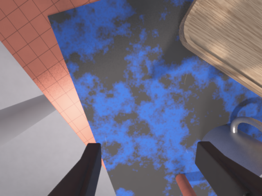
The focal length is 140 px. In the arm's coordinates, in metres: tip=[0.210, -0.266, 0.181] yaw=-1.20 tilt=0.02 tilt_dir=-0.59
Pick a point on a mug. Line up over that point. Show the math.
Mug: pixel (238, 143)
Spot straight below the gripper: (133, 102)
Error right in the picture ~ 0.158 m
Error up in the picture ~ -0.052 m
Picture right, in the arm's axes = (cos(yaw), sin(yaw)) = (cos(-1.20), sin(-1.20)) = (0.362, -0.932)
Picture up, in the arm's axes = (-sin(yaw), cos(yaw)) = (0.932, 0.362)
Move = error right * picture right + error up * picture up = 0.158 * (0.362, -0.932) + (-0.052) * (0.932, 0.362) = (0.009, -0.166) m
New position = tip + move = (0.210, -0.266) + (0.009, -0.166) = (0.219, -0.432) m
Length of the move = sqrt(0.009**2 + (-0.166)**2) = 0.166 m
Already lined up (within 0.02 m)? 0.166 >= 0.02, so no
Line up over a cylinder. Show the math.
Cylinder: pixel (185, 185)
Spot straight below the gripper: (133, 102)
Error right in the picture ~ 0.096 m
Error up in the picture ~ -0.153 m
Picture right, in the arm's axes = (cos(yaw), sin(yaw)) = (cos(-1.20), sin(-1.20)) = (0.362, -0.932)
Picture up, in the arm's axes = (-sin(yaw), cos(yaw)) = (0.932, 0.362)
Move = error right * picture right + error up * picture up = 0.096 * (0.362, -0.932) + (-0.153) * (0.932, 0.362) = (-0.108, -0.145) m
New position = tip + move = (0.210, -0.266) + (-0.108, -0.145) = (0.102, -0.411) m
Length of the move = sqrt((-0.108)**2 + (-0.145)**2) = 0.181 m
Already lined up (within 0.02 m)? 0.181 >= 0.02, so no
